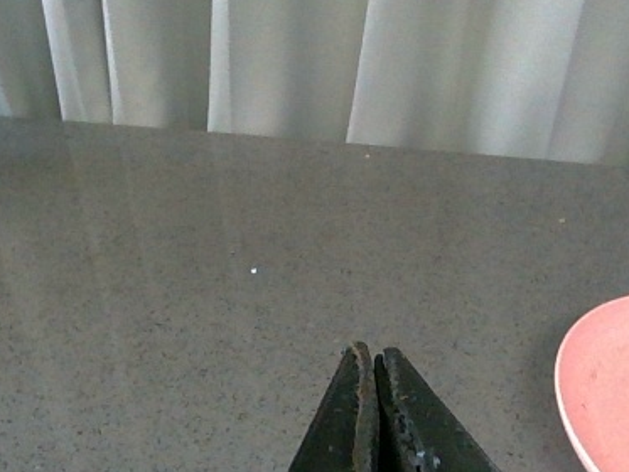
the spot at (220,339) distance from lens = 46.5 cm
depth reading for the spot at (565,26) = 61.2 cm
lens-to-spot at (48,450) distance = 38.2 cm
